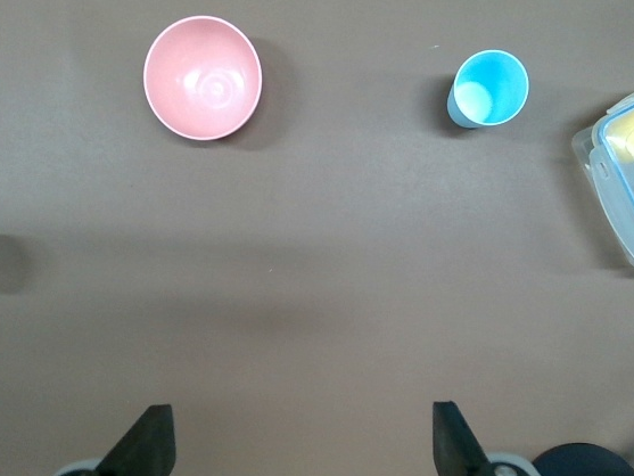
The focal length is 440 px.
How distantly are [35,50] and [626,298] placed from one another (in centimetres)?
81.1

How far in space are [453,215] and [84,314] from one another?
1.650ft

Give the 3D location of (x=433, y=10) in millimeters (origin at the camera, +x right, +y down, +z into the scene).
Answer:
(140, -273, 527)

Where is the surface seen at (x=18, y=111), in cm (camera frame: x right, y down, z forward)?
(-38.2, -16.3, 57.9)

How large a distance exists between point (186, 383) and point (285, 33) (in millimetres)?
469

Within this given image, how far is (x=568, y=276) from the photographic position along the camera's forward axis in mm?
542

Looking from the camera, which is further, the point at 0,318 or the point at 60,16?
the point at 0,318

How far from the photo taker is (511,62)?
0.46 m

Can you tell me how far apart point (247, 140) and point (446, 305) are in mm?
328

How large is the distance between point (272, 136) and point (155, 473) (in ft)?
1.53

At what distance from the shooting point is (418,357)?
0.57 metres

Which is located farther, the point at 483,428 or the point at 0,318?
the point at 0,318

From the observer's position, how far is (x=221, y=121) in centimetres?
54.3

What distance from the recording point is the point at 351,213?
1.828ft

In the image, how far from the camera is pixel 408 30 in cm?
53.1

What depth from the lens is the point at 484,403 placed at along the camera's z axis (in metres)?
0.56

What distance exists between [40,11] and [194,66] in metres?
0.21

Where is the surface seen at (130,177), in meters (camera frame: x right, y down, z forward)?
(-0.239, -0.078, 0.575)

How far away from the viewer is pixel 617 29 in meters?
0.51

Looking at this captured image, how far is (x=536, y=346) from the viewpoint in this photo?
55.3 cm
